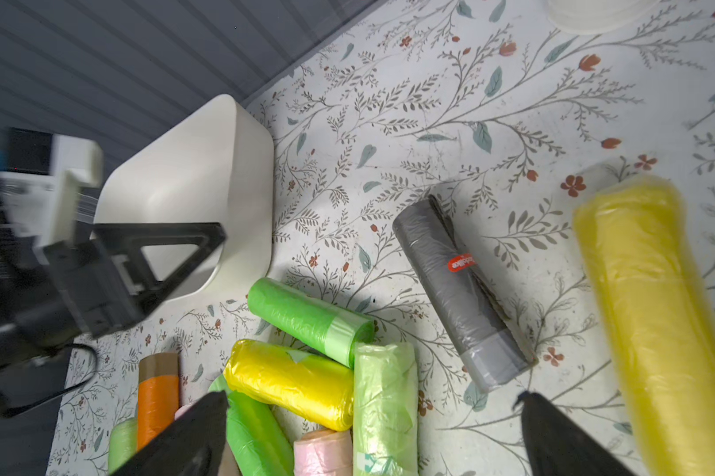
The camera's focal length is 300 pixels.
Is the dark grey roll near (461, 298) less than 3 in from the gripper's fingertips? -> No.
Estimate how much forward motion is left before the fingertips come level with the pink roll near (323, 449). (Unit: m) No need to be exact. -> 0.08 m.
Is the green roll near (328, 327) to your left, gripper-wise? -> Yes.
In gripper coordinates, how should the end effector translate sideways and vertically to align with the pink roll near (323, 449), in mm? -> 44 mm to the left / 165 mm down.
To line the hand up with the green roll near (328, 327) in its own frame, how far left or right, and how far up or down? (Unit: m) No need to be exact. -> 0.04 m to the left / 0.10 m down.
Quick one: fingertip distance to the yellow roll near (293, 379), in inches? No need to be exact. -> 8 in.
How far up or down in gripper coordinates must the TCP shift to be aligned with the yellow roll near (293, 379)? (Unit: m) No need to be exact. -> 0.14 m down.
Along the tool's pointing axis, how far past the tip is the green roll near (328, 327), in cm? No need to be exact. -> 15 cm.
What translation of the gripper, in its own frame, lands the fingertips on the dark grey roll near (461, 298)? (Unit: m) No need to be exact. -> 0.06 m to the right / 0.05 m down / 0.12 m forward.
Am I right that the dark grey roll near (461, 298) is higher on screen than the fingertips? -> Yes.
